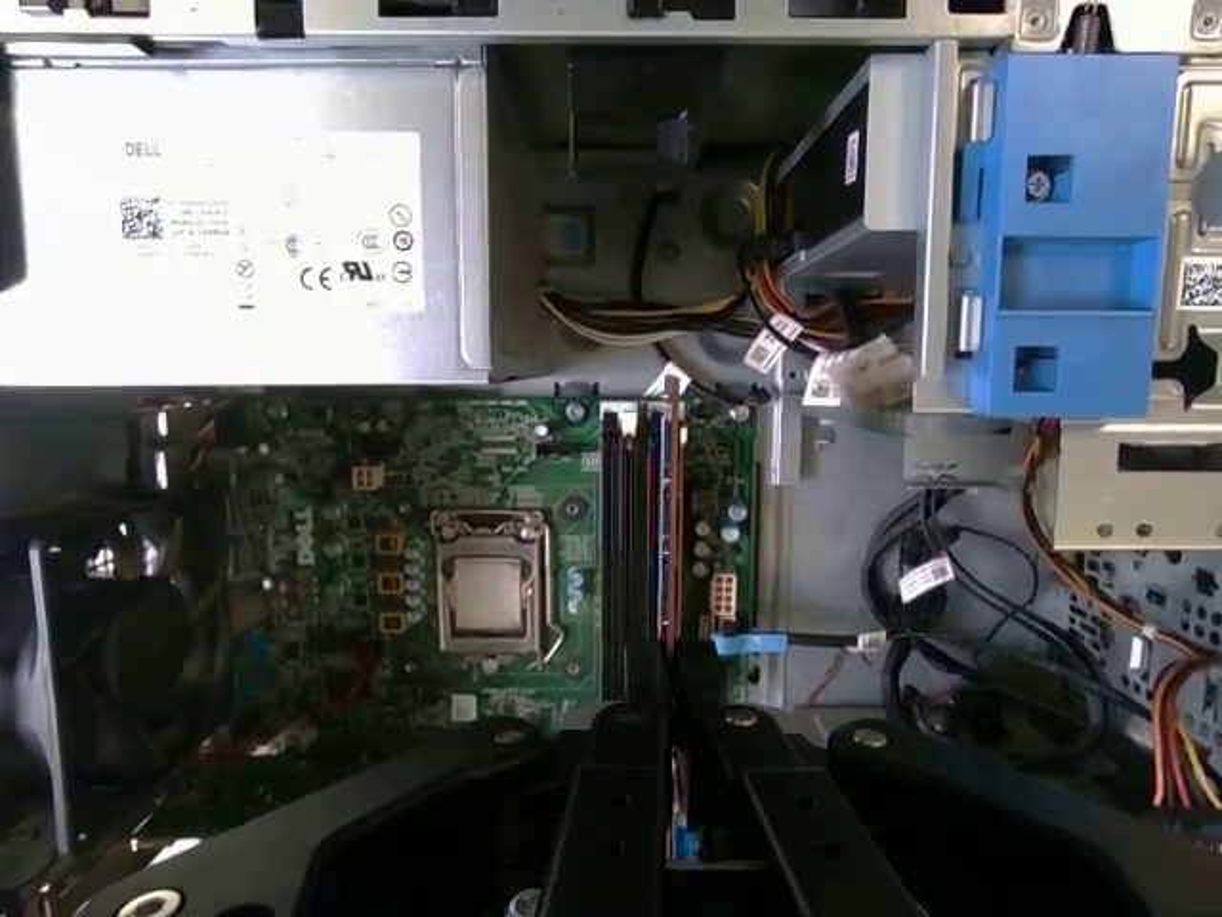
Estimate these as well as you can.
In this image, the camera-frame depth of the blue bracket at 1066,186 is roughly 17.3 cm.
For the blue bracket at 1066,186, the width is 4.5 cm.
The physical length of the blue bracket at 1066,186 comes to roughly 8.1 cm.
